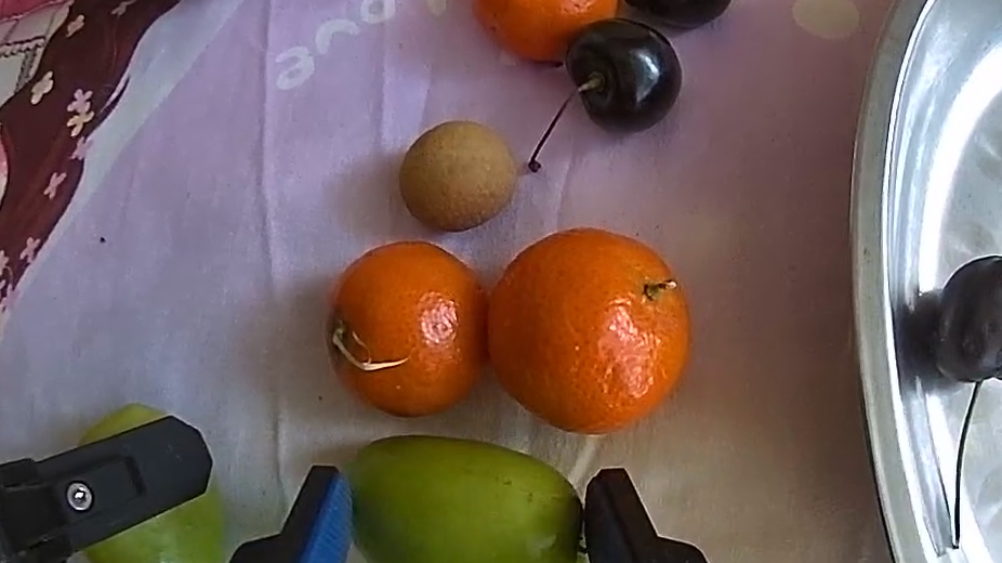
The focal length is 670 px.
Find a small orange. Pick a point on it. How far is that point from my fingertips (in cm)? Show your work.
Where the fingertips would meet: pixel (465, 491), depth ≈ 12.9 cm
Small orange: pixel (589, 314), depth ≈ 11.6 cm
Forward = object depth - fingertip depth = 11.6 - 12.9 = -1.3 cm
Right of the fingertips ≈ 2.2 cm
Down from the fingertips ≈ -3.5 cm
Straight-line distance = sqrt(forward^2 + right^2 + down^2) = sqrt((-1.3)^2 + 2.2^2 + (-3.5)^2) = 4.3 cm
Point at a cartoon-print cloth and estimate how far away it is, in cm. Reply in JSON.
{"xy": [54, 203], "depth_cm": 19.8}
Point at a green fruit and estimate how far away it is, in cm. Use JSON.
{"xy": [469, 529], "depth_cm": 11.2}
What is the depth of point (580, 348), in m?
0.116
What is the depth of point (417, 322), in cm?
12.8
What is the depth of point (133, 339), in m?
0.174
